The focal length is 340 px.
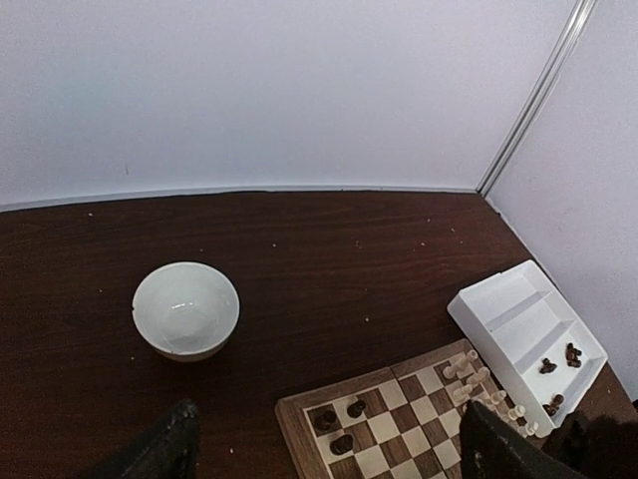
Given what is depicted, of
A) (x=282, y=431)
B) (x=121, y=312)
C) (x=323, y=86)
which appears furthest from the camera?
(x=323, y=86)

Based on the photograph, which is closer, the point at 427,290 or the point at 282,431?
the point at 282,431

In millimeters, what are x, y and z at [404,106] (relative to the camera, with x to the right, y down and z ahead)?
(150, -281, 609)

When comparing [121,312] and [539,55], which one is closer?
[121,312]

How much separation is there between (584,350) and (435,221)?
0.425 m

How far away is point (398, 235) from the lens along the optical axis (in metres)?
0.615

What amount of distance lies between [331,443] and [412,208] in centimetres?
51.4

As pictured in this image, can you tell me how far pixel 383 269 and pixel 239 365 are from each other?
27.8cm

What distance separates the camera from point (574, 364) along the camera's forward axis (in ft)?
1.580

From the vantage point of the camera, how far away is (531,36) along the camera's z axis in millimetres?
563

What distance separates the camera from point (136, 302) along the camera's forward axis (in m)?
0.311

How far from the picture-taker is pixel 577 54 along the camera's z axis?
1.861 feet

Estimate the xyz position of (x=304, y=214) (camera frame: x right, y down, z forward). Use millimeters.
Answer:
(-41, -61, 583)

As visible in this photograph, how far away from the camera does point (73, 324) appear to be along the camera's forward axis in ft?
1.065

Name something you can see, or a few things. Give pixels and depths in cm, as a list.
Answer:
- bowl (186, 309): 37.0 cm

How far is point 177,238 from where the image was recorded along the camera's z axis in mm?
470

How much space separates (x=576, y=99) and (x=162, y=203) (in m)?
0.925

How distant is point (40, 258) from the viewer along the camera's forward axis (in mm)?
365
